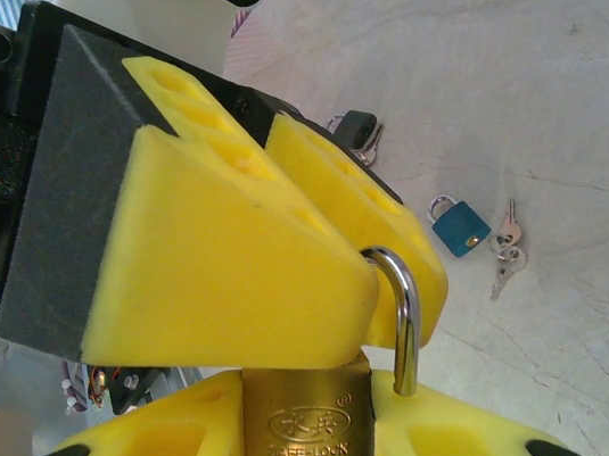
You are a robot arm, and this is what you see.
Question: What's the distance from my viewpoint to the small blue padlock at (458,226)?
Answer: 25.3 cm

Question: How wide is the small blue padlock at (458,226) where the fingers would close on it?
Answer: 2.4 cm

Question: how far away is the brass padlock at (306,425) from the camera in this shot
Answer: 8.2 cm

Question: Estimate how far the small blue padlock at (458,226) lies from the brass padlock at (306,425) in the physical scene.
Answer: 19.6 cm

